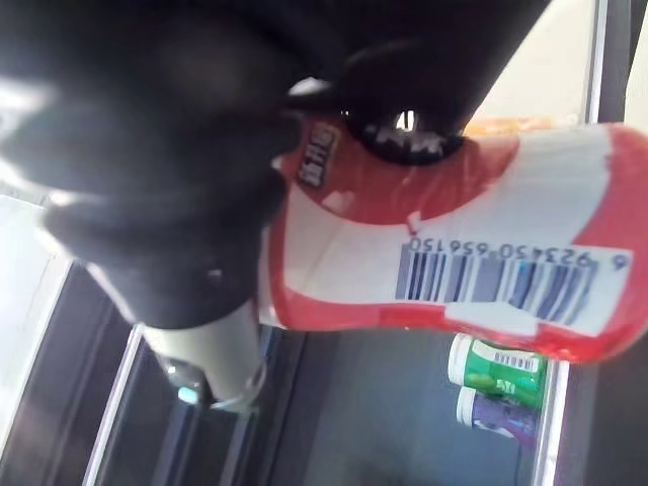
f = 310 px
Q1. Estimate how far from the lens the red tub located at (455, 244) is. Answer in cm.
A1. 7.4 cm

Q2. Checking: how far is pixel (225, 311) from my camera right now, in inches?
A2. 2.7 in

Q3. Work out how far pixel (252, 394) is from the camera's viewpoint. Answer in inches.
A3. 3.4 in

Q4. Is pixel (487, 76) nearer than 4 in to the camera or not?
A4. Yes

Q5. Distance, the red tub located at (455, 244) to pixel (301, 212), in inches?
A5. 1.6 in

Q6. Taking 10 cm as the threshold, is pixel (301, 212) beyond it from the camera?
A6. No

